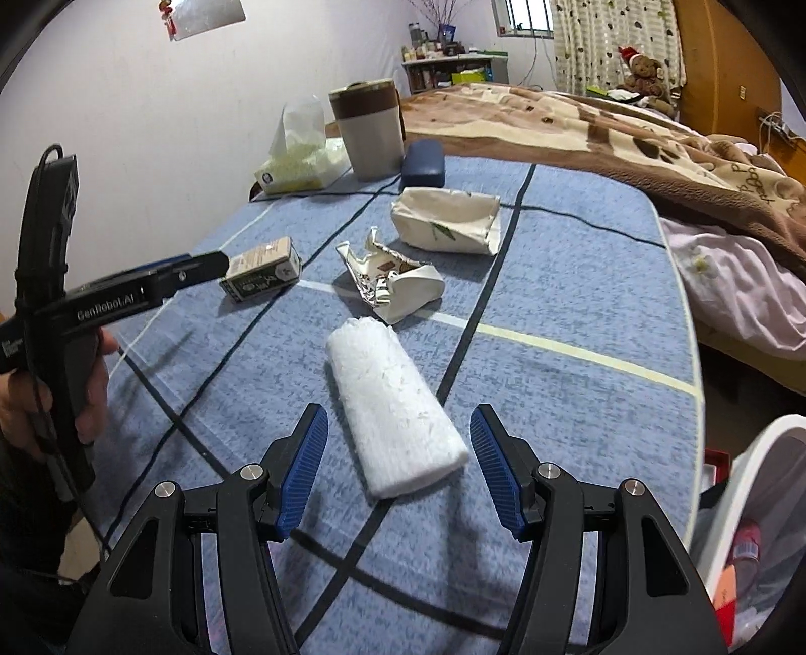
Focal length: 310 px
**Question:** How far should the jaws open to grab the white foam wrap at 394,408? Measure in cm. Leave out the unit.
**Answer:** 4.6

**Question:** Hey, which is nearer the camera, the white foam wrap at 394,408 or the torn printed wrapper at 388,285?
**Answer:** white foam wrap

